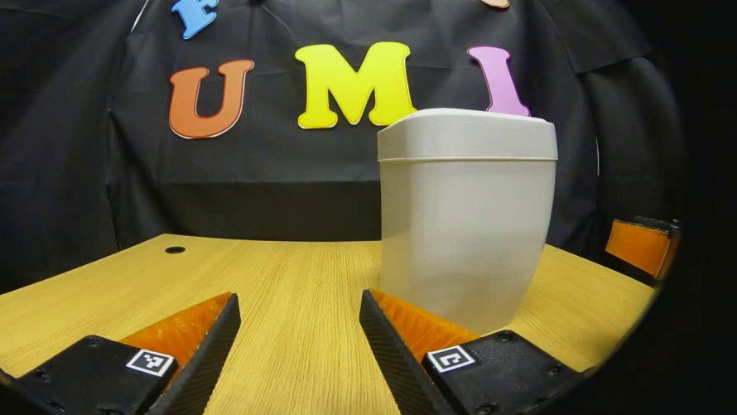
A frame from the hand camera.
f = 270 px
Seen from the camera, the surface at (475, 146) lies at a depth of 21.3 centimetres.
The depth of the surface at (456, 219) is 23.1 centimetres.
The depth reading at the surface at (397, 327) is 11.4 centimetres.
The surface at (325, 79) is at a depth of 64.1 centimetres.
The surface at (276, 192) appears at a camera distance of 67.2 centimetres.
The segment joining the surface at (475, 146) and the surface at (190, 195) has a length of 75.0 centimetres.
